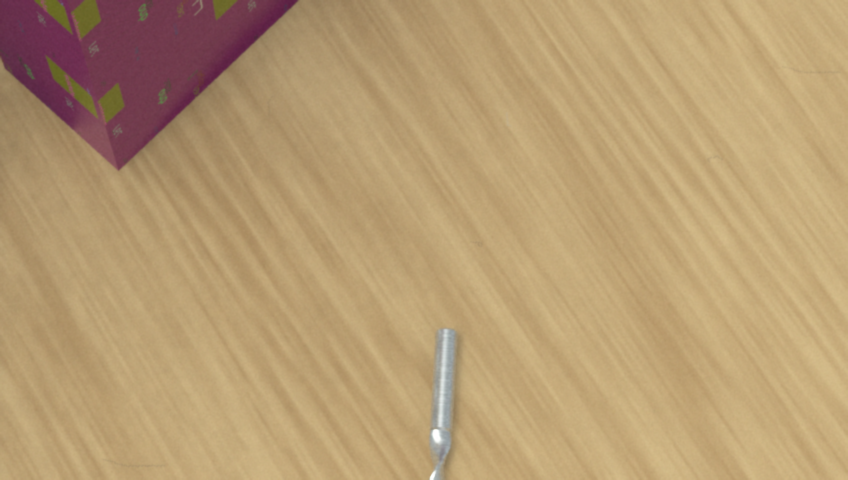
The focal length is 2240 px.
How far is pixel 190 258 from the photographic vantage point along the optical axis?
0.776 meters

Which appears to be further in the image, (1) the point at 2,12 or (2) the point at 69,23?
(1) the point at 2,12

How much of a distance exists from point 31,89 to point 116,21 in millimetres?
104

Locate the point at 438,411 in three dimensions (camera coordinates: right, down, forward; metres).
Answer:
(0.005, 0.057, 0.750)

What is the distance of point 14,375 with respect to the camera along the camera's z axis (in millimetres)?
760

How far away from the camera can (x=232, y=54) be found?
795 millimetres

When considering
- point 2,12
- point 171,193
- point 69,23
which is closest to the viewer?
point 69,23

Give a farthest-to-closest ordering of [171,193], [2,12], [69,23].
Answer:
[171,193] → [2,12] → [69,23]

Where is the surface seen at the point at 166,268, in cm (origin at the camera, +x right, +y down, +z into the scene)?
(-8.9, 1.0, 77.4)

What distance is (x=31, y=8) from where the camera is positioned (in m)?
0.701

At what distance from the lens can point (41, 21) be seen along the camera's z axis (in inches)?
27.73

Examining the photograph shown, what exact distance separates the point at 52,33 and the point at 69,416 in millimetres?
134

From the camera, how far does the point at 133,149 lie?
0.783 metres

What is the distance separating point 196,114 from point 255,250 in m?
0.056

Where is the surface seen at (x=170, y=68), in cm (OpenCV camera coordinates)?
(-8.6, -5.8, 75.9)

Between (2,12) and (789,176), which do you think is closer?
(2,12)

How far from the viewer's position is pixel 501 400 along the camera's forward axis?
29.91 inches

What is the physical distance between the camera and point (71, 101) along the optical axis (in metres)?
0.758

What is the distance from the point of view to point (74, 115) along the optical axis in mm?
771

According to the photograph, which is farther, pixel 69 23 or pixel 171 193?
pixel 171 193

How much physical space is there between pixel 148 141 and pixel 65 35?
3.92 inches

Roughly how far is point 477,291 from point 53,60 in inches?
6.47

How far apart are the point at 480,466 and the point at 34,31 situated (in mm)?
206
